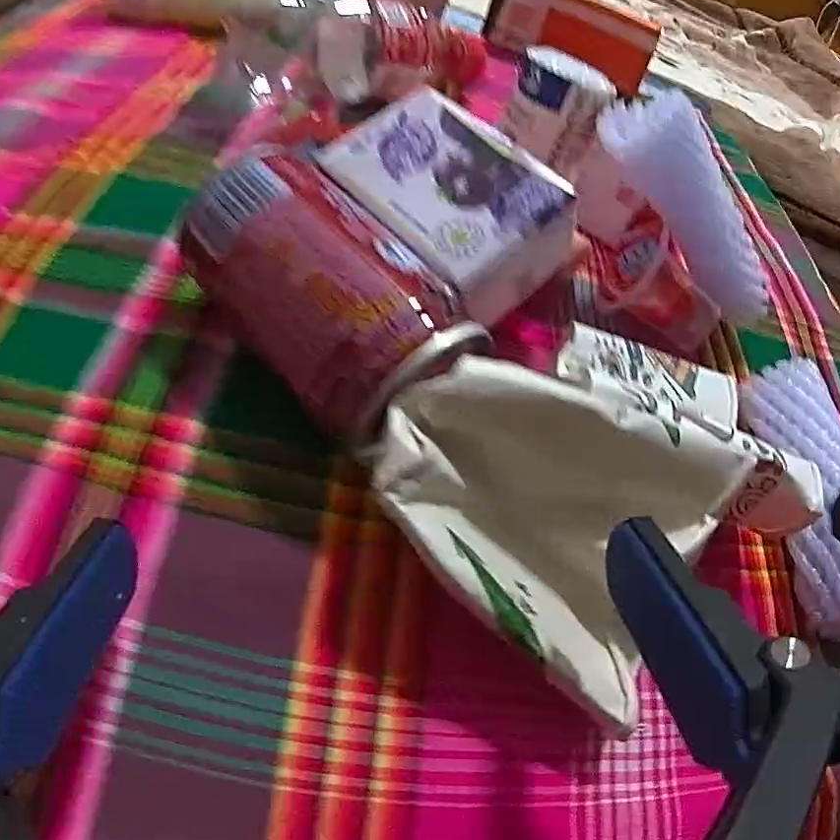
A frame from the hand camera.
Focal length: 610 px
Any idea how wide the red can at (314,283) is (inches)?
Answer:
1.8
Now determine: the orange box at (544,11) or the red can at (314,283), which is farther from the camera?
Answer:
orange box
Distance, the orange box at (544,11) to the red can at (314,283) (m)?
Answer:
0.371
